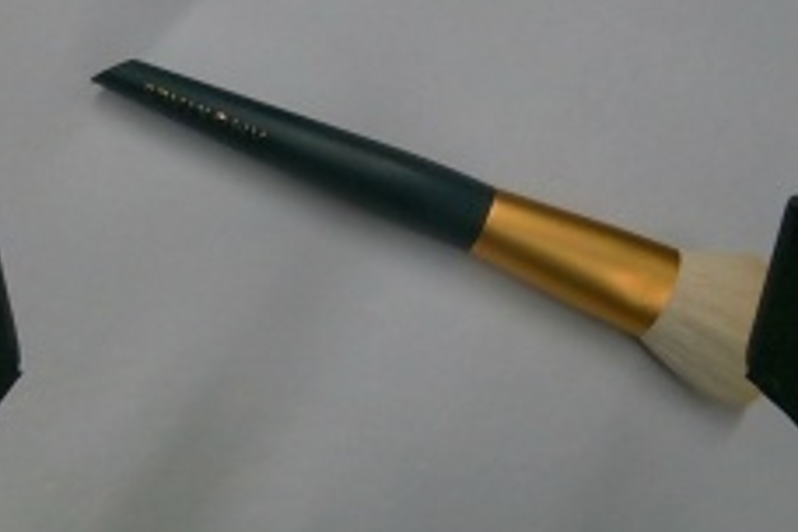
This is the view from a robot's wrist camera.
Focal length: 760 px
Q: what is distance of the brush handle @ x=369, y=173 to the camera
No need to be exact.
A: Approximately 18 cm
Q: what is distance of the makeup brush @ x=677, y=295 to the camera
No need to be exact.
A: Approximately 17 cm
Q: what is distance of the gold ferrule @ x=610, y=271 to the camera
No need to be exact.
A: Approximately 18 cm
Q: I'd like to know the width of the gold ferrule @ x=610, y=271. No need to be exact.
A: Approximately 2 cm
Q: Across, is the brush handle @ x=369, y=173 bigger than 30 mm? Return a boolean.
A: False
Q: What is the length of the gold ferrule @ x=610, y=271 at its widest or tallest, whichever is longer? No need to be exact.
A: Approximately 5 cm
